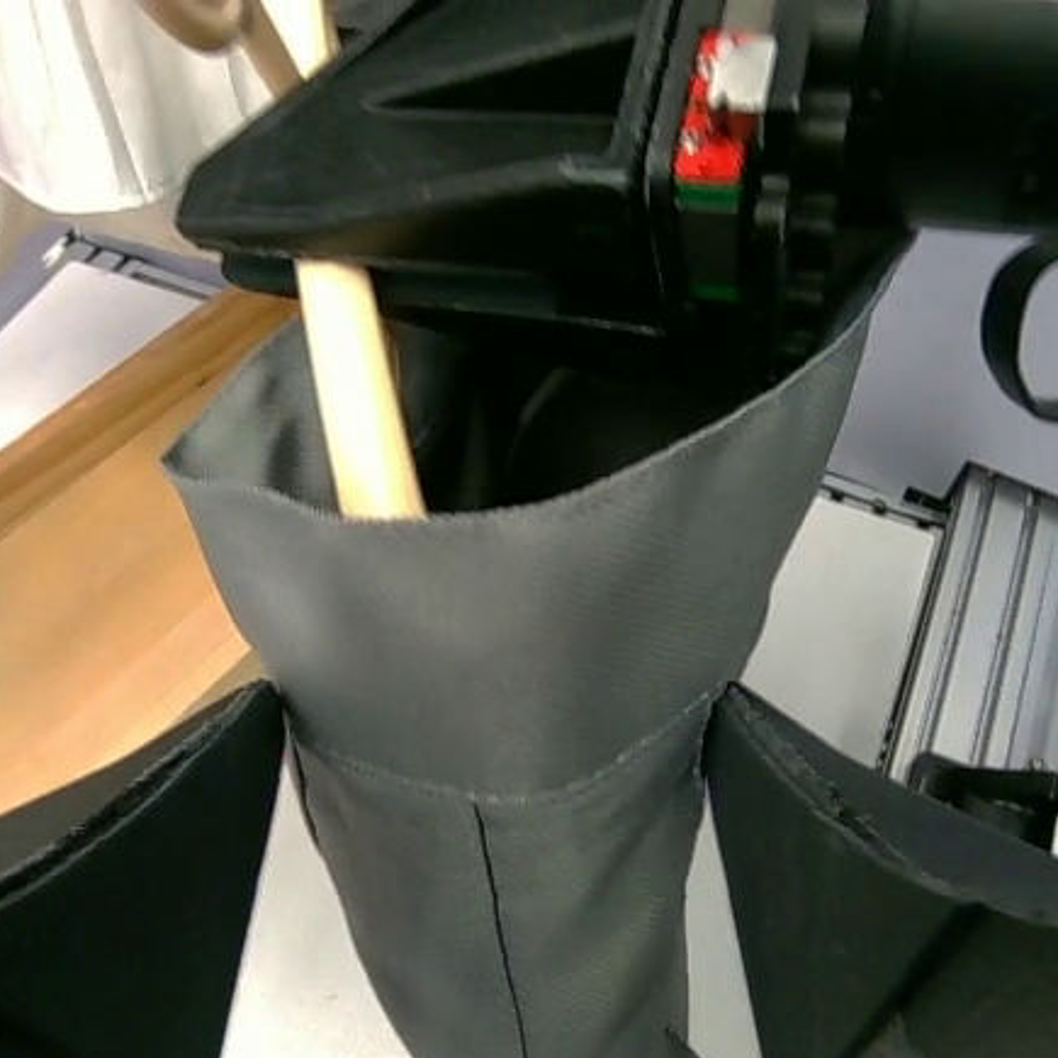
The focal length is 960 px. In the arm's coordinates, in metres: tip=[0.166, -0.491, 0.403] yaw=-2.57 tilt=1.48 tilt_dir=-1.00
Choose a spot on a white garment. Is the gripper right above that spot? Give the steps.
White garment: at (42, 110)
Going straight down, the gripper lands at: (495, 704)
Error right in the picture ≈ -0.194 m
Error up in the picture ≈ 0.302 m
Picture right, in the arm's axes = (cos(yaw), sin(yaw)) = (cos(-2.57), sin(-2.57)) = (-0.841, -0.541)
Picture up, in the arm's axes = (-sin(yaw), cos(yaw)) = (0.541, -0.841)
Move = error right · picture right + error up · picture up = -0.194 · (-0.841, -0.541) + 0.302 · (0.541, -0.841) = (0.327, -0.149) m
Target = tip + move = (0.166, -0.491) + (0.327, -0.149) = (0.493, -0.640) m
Length of the move = √(0.327² + (-0.149)²) = 0.359 m
Lined up (within 0.02 m)? 0.359 ≥ 0.02, so no
